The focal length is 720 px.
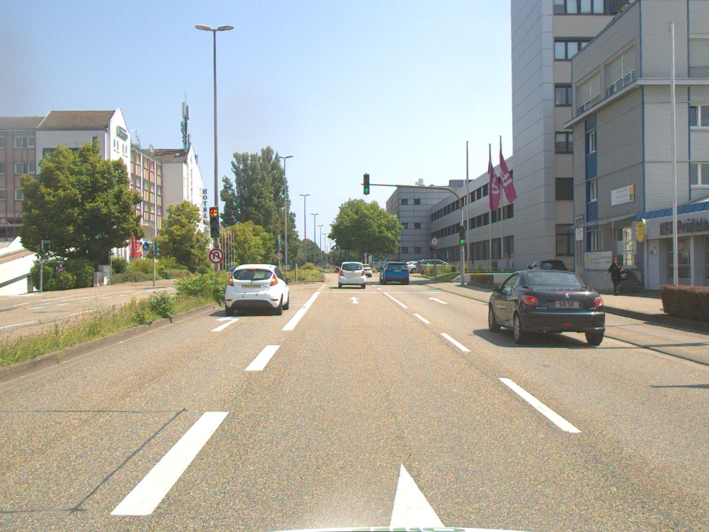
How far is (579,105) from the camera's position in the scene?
149 feet

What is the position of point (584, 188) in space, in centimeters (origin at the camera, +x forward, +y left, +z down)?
(4405, -1427, -456)

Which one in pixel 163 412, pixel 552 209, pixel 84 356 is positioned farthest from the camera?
pixel 552 209

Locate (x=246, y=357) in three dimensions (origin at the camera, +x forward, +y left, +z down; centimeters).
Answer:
(1161, 175, 140)

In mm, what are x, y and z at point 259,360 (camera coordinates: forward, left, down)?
(11278, 1489, 1408)

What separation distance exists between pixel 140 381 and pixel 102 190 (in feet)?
166

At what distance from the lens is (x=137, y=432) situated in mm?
6579

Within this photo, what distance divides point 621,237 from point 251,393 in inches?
1407

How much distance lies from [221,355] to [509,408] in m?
5.77

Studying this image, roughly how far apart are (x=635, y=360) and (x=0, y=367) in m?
9.26

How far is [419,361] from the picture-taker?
438 inches

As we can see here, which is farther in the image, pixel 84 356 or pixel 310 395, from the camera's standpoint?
pixel 84 356

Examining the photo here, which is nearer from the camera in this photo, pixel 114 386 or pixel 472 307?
pixel 114 386

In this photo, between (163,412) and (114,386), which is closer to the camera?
(163,412)

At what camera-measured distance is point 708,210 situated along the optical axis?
2862 centimetres

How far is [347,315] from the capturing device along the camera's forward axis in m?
20.2

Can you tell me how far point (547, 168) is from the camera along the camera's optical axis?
52148 mm

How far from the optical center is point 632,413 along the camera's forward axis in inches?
291

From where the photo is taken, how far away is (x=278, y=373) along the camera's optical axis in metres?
9.94

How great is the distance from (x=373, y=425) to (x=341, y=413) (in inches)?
24.5

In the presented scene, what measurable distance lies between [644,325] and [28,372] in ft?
43.2

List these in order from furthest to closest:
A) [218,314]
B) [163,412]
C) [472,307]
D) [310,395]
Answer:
[472,307] → [218,314] → [310,395] → [163,412]

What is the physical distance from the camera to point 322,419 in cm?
701
